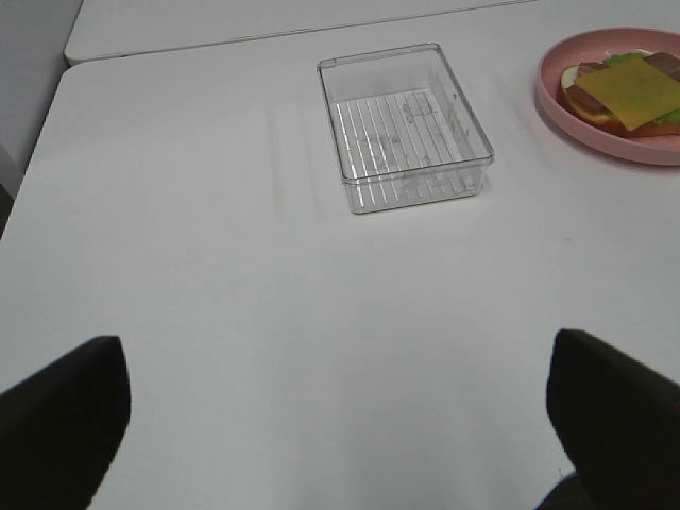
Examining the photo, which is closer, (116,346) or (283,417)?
(116,346)

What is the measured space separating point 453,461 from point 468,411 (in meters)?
0.035

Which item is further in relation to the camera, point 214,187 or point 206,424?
point 214,187

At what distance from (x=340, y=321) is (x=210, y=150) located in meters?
0.254

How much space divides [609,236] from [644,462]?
402mm

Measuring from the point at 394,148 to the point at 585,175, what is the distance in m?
0.183

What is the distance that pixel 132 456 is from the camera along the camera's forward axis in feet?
1.168

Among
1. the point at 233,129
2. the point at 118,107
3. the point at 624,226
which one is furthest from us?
the point at 118,107

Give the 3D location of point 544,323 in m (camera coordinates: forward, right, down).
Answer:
(0.399, 0.156, 0.069)

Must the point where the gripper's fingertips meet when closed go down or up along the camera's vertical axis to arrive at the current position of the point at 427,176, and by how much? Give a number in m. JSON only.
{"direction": "up", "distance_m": 0.080}

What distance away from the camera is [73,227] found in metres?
0.498

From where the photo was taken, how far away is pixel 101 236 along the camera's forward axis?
0.489m

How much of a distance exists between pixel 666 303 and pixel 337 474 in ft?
0.909

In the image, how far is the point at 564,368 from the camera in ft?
0.373

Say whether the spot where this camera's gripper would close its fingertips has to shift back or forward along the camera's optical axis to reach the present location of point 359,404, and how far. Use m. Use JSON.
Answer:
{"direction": "forward", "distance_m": 0.247}

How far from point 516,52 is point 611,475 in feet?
2.026

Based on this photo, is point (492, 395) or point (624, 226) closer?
point (492, 395)

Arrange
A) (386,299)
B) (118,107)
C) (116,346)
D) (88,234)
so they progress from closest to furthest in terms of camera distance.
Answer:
(116,346)
(386,299)
(88,234)
(118,107)

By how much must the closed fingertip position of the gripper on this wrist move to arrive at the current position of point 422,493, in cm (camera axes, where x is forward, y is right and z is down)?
(20.7, 5.2, 13.0)

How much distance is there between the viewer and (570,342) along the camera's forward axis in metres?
0.112

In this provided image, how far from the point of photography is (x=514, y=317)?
40.4 cm

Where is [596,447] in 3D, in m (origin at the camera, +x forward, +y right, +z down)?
(0.103, 0.050, 0.042)

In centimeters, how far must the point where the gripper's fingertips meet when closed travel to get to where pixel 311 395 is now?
26.8

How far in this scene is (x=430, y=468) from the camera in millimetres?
337

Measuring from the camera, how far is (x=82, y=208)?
51.3cm

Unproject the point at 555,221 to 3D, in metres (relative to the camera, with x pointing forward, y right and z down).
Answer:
(0.463, 0.190, -0.009)

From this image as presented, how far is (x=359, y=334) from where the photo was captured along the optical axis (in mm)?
404
